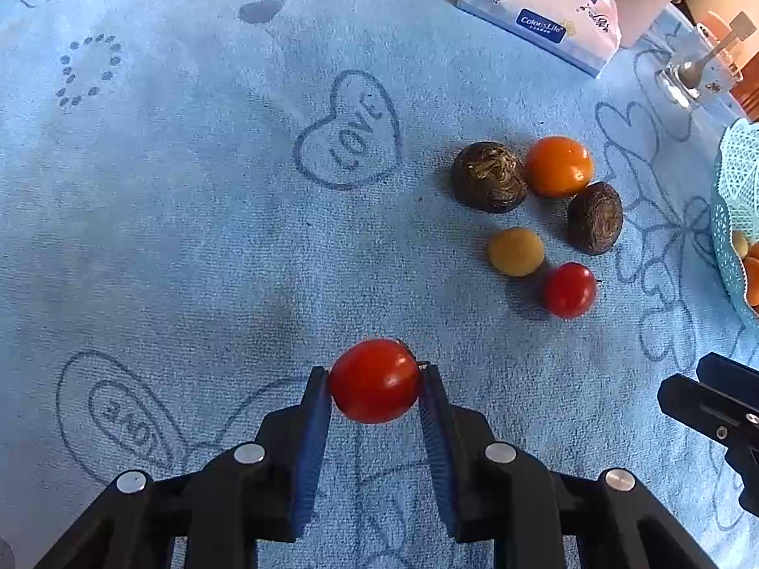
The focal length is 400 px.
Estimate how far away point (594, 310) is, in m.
0.199
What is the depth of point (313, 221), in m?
0.184
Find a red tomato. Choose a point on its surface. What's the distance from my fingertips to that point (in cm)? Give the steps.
Where the fingertips would meet: at (373, 380), depth ≈ 13.1 cm
Red tomato: at (374, 379), depth ≈ 11.3 cm
Ahead = object depth − fingertip depth = 11.3 − 13.1 = -1.8 cm
Right of the fingertips ≈ 0.0 cm
Down from the fingertips ≈ -0.5 cm
Total distance = √(ahead² + right² + down²) = √((-1.8)² + 0.0² + (-0.5)²) = 1.9 cm
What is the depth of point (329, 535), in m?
0.143
